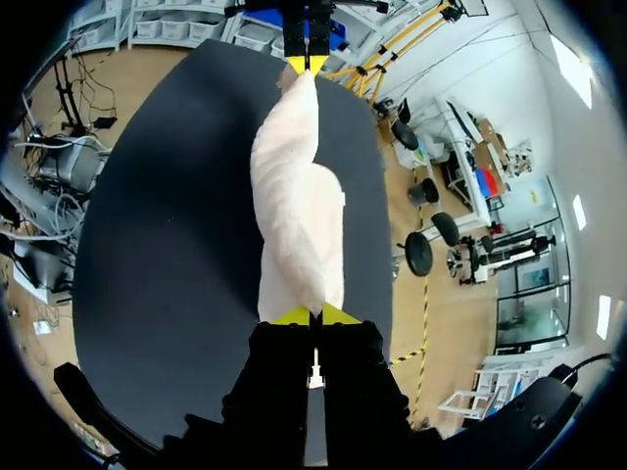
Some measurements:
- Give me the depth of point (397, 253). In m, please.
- 1.477 meters
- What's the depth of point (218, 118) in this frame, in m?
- 0.364 meters
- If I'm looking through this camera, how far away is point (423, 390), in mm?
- 1352 millimeters
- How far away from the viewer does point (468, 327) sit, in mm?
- 1969 millimeters
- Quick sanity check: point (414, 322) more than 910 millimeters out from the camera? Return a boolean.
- true
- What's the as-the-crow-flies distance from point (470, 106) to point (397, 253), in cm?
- 207.3 centimeters
